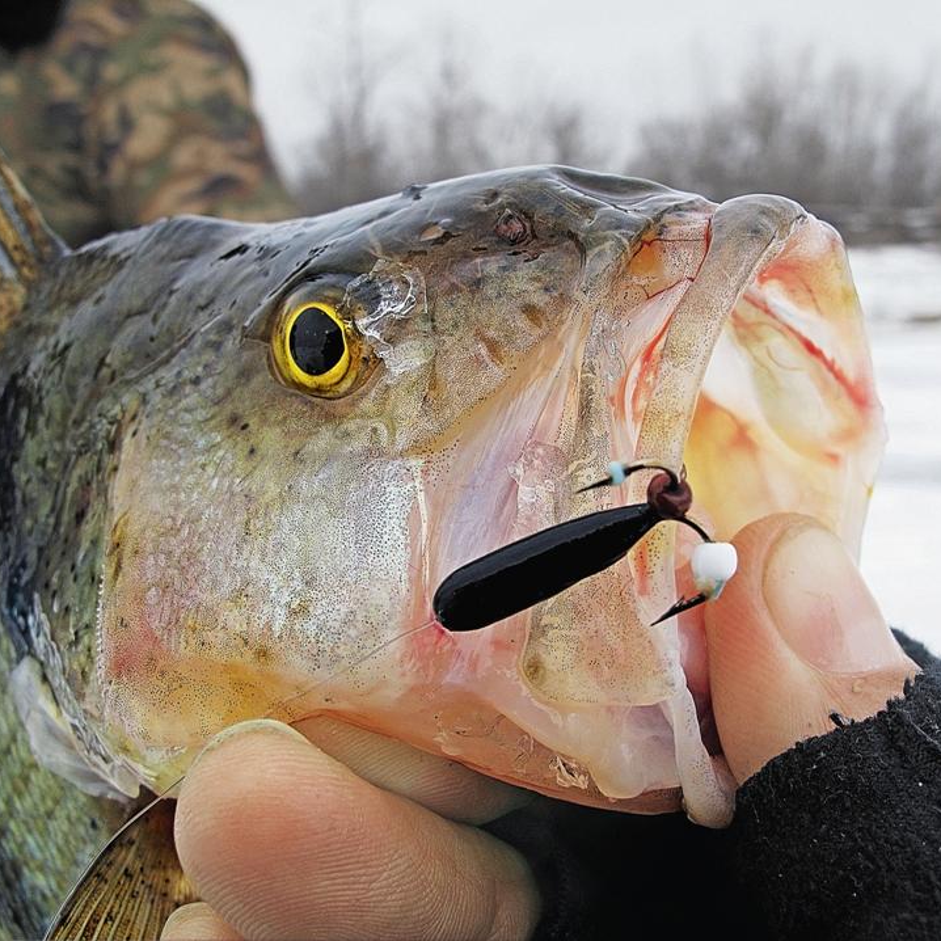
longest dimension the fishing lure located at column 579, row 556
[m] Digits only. 0.027
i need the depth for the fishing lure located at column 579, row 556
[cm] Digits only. 17.7
